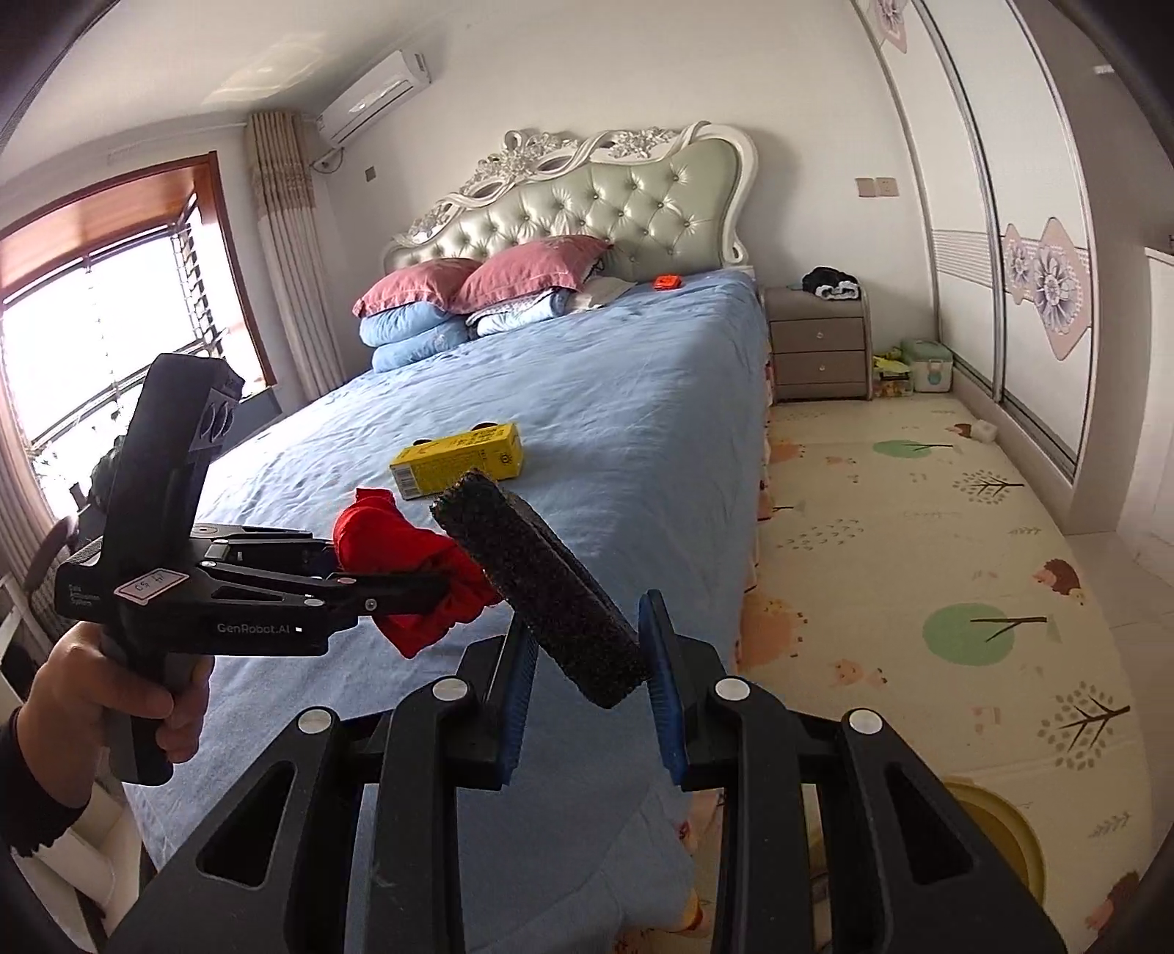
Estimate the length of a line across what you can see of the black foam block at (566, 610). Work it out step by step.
Physical size ≈ 6.6 cm
Opposite edges: (458, 480), (633, 691)
Size in the image = sqrt((633 - 458)^2 + (691 - 480)^2) = 274 px
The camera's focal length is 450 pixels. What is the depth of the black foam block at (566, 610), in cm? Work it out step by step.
Distance from the camera = focal length * physical size / size in the image = 450 * 6.6 / 274 = 10.8 cm
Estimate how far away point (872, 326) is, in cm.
163.5
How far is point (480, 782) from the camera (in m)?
0.064
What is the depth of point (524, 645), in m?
0.098
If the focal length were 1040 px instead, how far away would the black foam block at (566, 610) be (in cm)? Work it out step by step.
Distance from the camera = focal length * physical size / size in the image = 1040 * 6.6 / 274 = 25.1 cm
